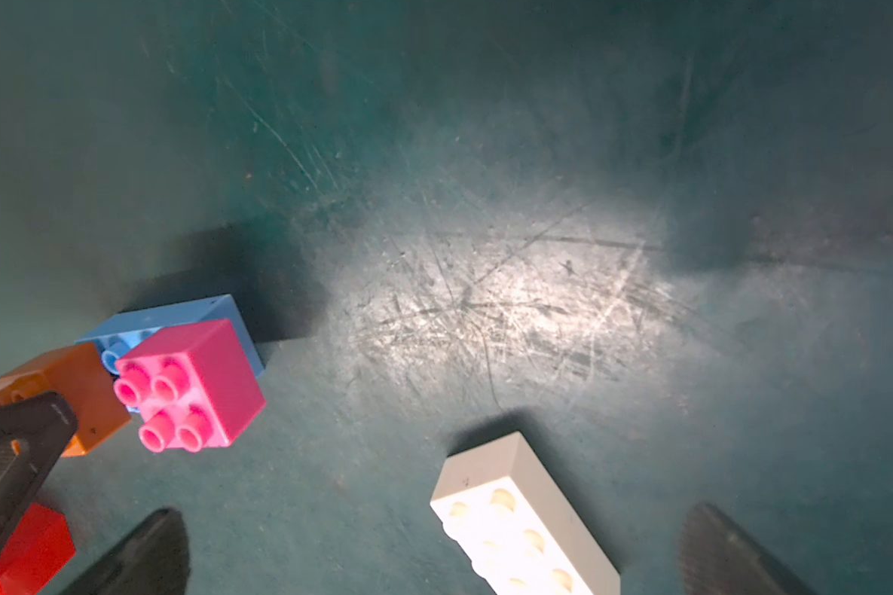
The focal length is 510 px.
Give the along-axis distance from the fingertip plane to the orange brick at pixel (66, 372). Give it in centimeters. A rough figure will do.
8 cm
Give the along-axis distance from the fingertip plane to the small pink plastic brick at pixel (187, 379). Give it in centimeters. A rough figure will do.
6 cm
Which side would I find the small pink plastic brick at pixel (187, 379) on relative to my fingers, left or right?
left
Which way must you shift to be aligned with the orange brick at pixel (66, 372): left or right?
left
